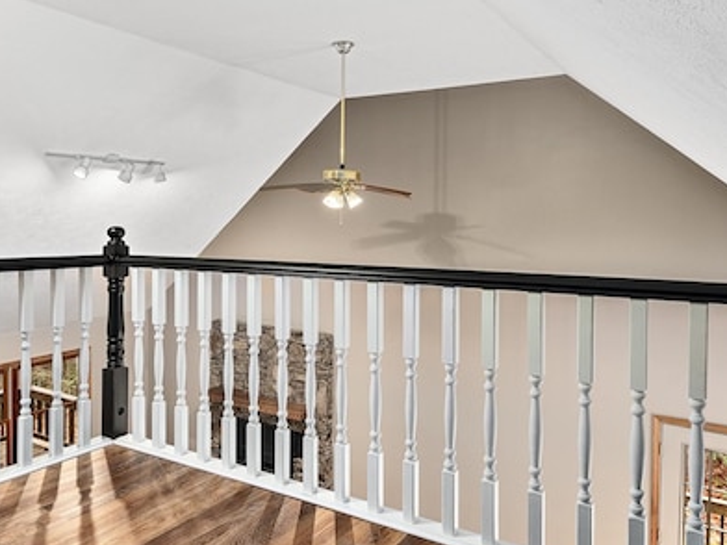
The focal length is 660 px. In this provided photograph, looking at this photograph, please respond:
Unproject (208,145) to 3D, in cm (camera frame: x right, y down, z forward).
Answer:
(-127, -104, 530)

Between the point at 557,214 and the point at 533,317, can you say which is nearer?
the point at 533,317

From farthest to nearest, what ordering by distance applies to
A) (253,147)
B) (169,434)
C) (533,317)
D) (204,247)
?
(204,247), (253,147), (169,434), (533,317)

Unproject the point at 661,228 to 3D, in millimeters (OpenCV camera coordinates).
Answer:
(2322, -350, 5239)

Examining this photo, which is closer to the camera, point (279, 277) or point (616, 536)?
point (279, 277)

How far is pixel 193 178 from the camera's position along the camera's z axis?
5.60 m

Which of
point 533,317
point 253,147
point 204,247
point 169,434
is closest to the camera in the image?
point 533,317

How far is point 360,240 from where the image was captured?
6.51 m

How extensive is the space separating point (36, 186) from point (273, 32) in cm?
201

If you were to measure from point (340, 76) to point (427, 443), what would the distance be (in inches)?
132

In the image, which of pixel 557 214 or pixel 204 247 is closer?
pixel 557 214

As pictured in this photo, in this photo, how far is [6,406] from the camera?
7254mm

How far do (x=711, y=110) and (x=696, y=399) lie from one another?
0.78 m

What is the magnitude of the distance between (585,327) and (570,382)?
3.80 meters

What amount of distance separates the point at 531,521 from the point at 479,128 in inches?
168

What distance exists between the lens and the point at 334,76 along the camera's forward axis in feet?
16.5

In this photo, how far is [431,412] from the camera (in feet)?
20.3

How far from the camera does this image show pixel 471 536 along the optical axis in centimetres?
231

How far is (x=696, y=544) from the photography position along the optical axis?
192 cm

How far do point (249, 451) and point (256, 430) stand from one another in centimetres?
9

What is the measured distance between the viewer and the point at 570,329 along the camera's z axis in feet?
18.3

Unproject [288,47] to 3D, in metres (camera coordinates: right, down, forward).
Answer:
(-0.48, -1.43, 4.09)

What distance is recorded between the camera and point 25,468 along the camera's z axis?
279 centimetres
